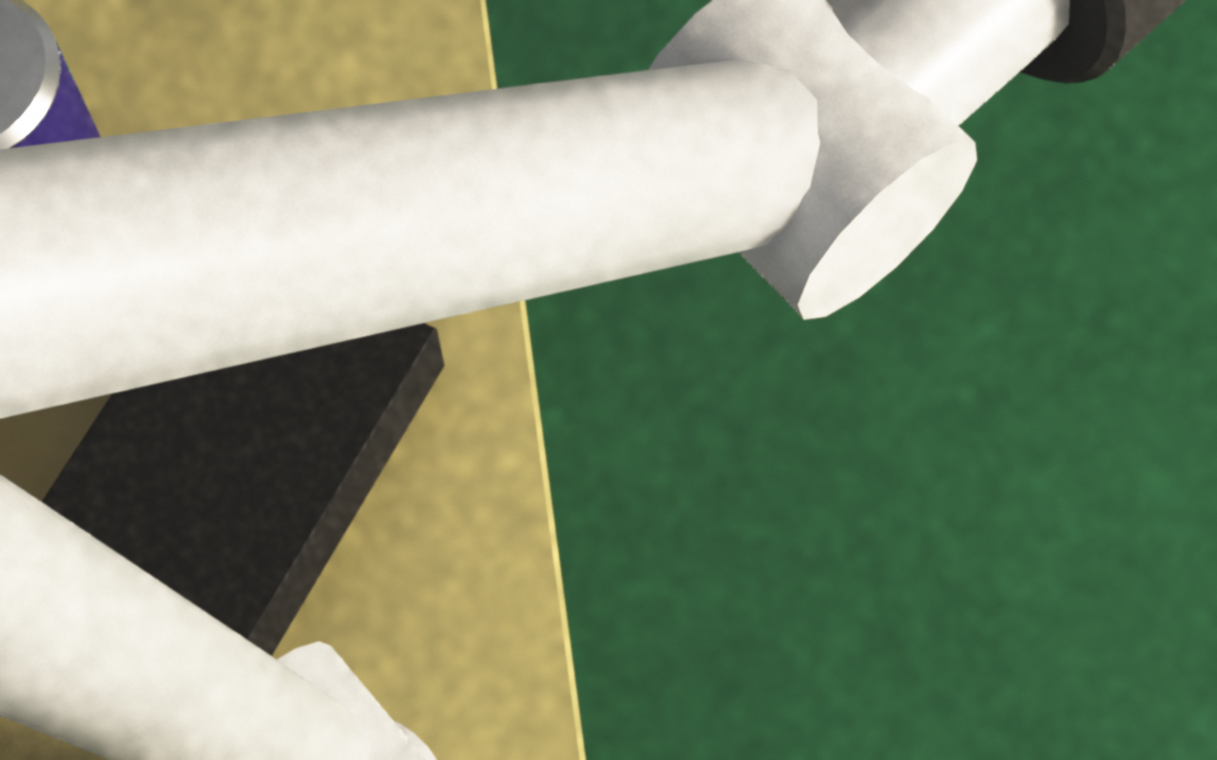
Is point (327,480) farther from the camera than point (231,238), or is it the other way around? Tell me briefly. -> point (327,480)
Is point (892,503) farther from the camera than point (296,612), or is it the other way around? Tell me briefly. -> point (892,503)
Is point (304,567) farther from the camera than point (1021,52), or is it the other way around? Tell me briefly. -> point (304,567)
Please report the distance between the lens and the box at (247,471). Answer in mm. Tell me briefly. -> 803 mm from the camera.
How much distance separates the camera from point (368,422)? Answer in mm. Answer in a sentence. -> It's roughly 810 mm from the lens.
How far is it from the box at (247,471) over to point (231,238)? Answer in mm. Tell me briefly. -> Estimated: 453 mm.
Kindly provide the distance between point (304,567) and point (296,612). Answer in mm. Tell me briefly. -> Around 24 mm.
